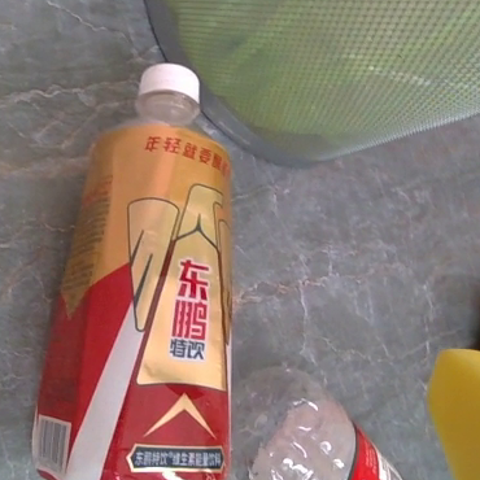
up-down alignment to the gold-and-red bottle @ (132, 402), tool frame ... down by 68 mm
the gold-and-red bottle @ (132, 402) lateral position vs fingertips ... left by 14 mm
gripper advance to level with the gold-and-red bottle @ (132, 402) ... 52 mm
